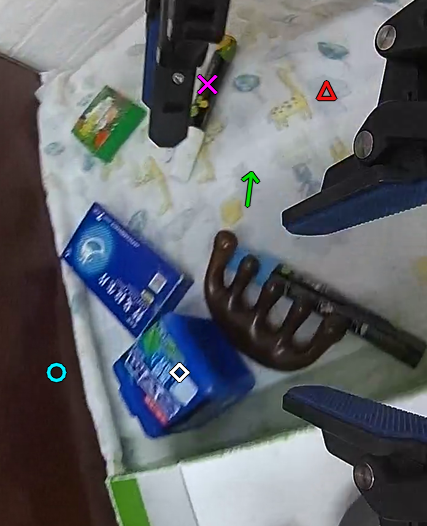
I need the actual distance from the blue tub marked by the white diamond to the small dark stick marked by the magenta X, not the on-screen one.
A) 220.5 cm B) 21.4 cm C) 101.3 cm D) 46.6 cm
B) 21.4 cm

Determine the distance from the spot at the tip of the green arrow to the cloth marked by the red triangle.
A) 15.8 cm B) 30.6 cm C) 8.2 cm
C) 8.2 cm

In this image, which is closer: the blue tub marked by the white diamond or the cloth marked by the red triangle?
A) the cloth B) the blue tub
B) the blue tub

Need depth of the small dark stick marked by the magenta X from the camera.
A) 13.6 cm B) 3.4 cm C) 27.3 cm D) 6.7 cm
C) 27.3 cm

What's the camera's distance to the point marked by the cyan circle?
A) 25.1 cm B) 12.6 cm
A) 25.1 cm

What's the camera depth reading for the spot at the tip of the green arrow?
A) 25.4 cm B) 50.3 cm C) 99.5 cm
A) 25.4 cm

